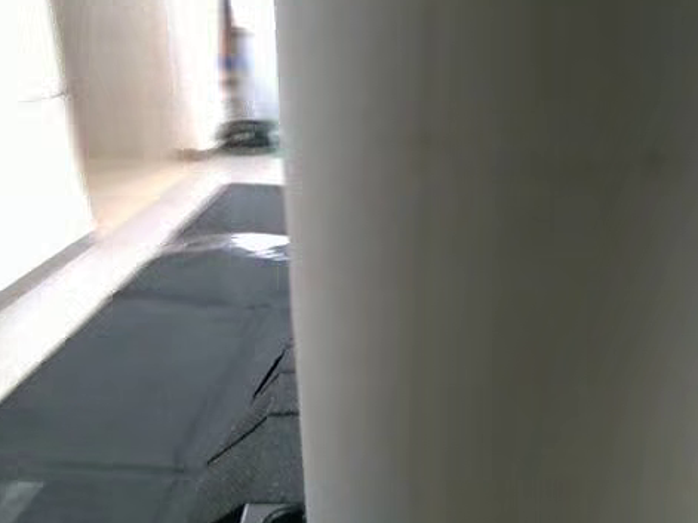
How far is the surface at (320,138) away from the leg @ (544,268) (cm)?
2.0 cm
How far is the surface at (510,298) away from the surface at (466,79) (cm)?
1.6 cm
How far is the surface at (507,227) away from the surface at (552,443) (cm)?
2.0 cm
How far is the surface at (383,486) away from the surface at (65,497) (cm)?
33.4 cm
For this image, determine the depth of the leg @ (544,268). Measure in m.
0.043 m
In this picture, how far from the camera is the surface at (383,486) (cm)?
5.6 cm
